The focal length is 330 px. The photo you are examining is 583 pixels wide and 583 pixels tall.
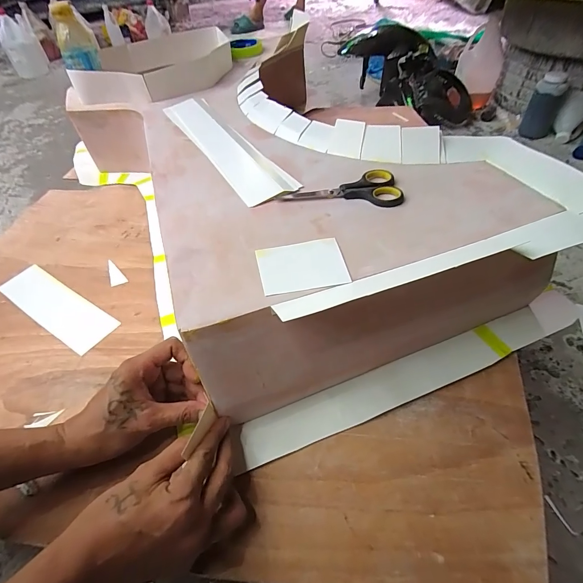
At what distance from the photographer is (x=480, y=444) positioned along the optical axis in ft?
1.072

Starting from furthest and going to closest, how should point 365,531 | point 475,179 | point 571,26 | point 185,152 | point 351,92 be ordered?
point 351,92 → point 571,26 → point 185,152 → point 475,179 → point 365,531

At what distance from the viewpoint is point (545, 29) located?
43.91 inches

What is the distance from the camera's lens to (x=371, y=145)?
1.403 ft

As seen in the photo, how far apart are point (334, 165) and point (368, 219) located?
11.6 centimetres

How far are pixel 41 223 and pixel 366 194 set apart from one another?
0.600 m

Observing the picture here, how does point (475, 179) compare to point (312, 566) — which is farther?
point (475, 179)

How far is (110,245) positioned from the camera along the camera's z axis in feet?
1.852

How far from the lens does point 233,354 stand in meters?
0.289

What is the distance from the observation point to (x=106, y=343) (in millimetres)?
430

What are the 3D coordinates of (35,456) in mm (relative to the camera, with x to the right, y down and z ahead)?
(-217, 140, 283)

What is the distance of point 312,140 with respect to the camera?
46.2cm

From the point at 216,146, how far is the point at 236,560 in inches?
19.79

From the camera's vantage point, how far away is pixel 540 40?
3.756 ft

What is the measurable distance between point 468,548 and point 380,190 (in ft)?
1.119

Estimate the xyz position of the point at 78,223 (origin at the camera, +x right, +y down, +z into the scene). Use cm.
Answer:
(-38.8, -12.3, 60.8)

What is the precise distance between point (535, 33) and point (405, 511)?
155.3 centimetres

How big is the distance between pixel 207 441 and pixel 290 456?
87mm

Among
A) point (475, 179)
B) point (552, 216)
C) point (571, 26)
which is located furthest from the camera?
point (571, 26)

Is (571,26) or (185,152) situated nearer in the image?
(185,152)

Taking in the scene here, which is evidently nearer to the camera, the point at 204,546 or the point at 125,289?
the point at 204,546

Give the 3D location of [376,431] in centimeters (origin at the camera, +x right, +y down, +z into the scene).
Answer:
(8.7, 14.2, 33.9)

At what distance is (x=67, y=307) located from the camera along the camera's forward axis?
0.487 m
